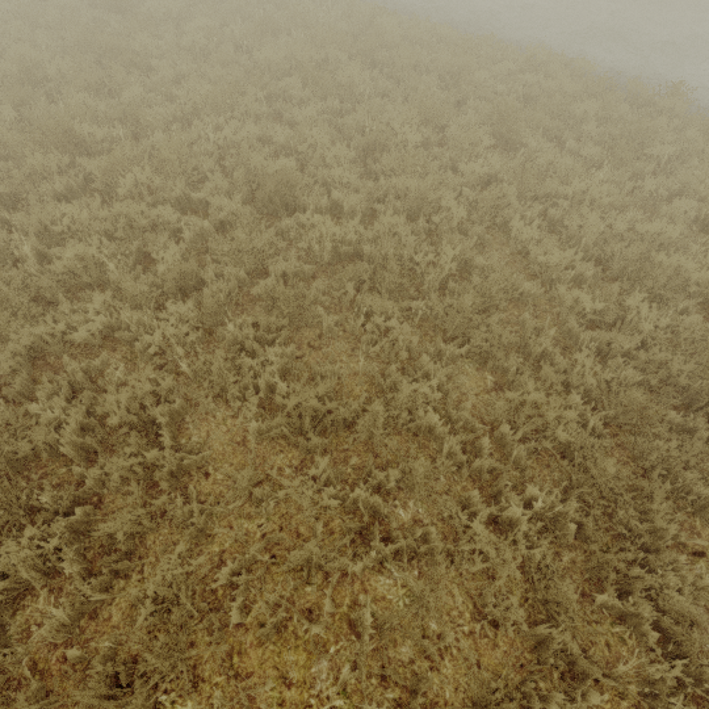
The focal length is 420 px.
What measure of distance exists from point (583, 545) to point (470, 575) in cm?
107

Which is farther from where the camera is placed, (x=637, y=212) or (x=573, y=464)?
(x=637, y=212)

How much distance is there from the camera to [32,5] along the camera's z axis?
981 cm

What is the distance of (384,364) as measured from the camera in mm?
4780

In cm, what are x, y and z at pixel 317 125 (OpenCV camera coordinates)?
(-66, -401, 720)

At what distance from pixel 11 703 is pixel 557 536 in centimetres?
434

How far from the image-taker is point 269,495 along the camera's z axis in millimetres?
3754

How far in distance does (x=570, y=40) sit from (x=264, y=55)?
8.93 metres

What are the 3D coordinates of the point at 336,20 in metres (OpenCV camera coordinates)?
(-0.47, -8.64, 10.58)

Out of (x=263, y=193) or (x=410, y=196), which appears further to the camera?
(x=410, y=196)

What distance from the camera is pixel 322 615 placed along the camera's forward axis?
3.35 meters

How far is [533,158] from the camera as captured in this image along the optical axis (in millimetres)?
7077

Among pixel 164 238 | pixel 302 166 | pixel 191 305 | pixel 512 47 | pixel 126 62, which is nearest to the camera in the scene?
pixel 191 305

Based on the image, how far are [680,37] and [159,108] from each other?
1493 centimetres

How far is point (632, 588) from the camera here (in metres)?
3.46

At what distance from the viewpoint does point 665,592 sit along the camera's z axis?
3400 mm

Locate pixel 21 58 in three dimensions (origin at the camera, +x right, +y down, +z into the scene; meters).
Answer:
(-6.19, -5.51, 7.45)

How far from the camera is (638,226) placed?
589 centimetres

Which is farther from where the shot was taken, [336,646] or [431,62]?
[431,62]

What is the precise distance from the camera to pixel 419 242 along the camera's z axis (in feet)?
18.3

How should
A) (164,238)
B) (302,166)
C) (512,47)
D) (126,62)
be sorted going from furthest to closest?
(512,47)
(126,62)
(302,166)
(164,238)

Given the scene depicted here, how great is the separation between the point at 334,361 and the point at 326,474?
1418 mm

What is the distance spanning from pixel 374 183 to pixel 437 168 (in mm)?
1055
